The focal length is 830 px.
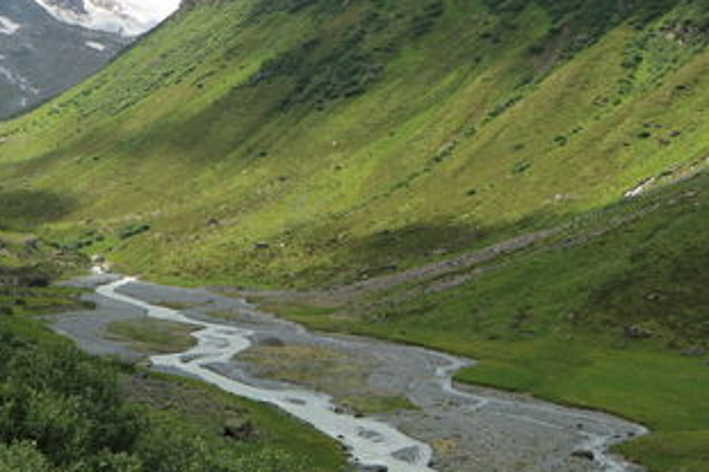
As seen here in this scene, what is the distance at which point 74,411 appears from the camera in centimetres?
3525

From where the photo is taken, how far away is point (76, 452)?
32.3 m

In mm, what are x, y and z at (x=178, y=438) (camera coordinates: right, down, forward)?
(-8585, 9878, 40592)

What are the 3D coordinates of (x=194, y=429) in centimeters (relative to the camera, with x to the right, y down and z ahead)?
(-1242, 1501, 6459)

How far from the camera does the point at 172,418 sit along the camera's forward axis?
2839 inches

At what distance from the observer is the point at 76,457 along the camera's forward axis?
32235mm

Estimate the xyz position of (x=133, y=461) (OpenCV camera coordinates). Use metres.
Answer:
(-8.61, 8.76, 32.34)

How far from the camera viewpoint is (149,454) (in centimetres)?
3611

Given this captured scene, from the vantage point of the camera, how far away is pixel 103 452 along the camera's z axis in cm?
3288

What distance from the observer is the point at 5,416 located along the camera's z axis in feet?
103

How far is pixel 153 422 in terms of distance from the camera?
44.3 m

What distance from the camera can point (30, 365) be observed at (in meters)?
41.7
